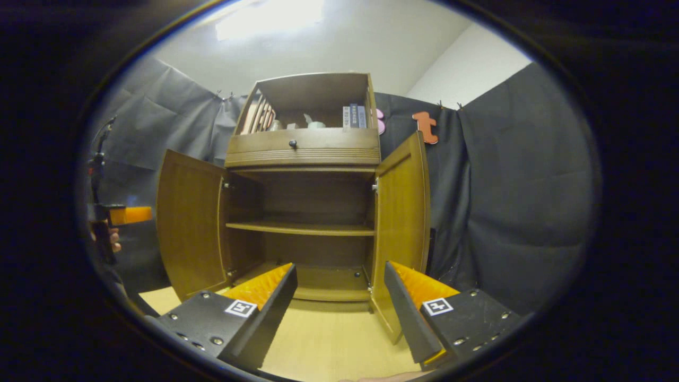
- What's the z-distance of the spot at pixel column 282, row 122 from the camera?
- Roughly 96.0 centimetres
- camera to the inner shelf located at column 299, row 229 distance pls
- Roughly 54.2 centimetres
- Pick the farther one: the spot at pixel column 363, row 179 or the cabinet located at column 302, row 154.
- The spot at pixel column 363, row 179
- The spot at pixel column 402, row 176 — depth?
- Roughly 32.3 centimetres
